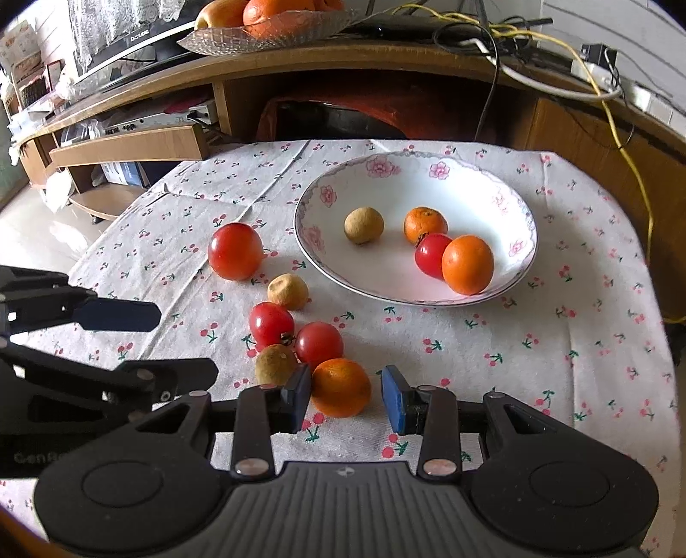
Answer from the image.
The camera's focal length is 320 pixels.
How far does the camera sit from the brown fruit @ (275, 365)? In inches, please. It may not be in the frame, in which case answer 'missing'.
6.6 in
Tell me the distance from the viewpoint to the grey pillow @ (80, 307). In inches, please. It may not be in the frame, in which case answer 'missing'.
missing
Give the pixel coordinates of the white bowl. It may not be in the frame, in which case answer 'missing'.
(520, 214)
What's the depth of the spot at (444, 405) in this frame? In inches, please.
3.4 in
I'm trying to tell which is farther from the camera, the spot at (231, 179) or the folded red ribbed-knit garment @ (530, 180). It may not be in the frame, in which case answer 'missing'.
missing
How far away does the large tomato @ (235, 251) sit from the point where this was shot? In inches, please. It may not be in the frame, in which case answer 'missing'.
8.5 in
